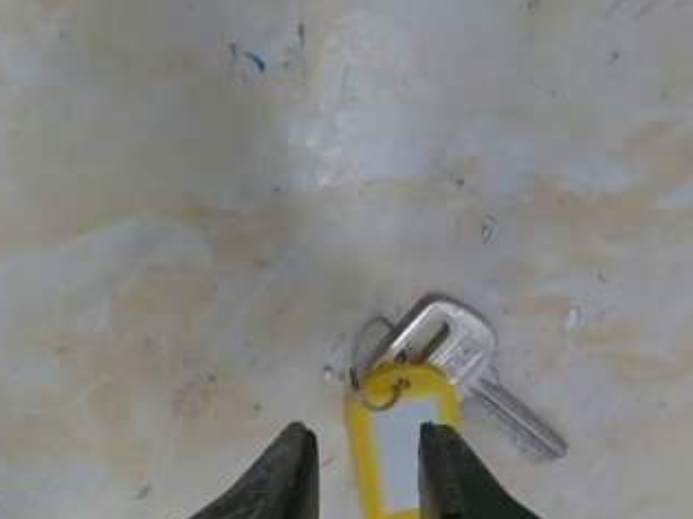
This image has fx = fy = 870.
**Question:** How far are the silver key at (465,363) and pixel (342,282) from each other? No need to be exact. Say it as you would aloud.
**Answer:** Three centimetres

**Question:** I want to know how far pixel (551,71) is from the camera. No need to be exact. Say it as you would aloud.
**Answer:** Sixteen centimetres

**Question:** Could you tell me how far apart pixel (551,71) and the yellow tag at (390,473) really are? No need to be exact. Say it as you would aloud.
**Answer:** Nine centimetres

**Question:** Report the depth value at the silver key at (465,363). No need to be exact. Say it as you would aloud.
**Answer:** Eighteen centimetres

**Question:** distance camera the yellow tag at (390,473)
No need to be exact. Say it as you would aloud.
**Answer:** Eighteen centimetres

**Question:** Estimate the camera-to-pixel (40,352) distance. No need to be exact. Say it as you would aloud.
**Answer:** Fifteen centimetres

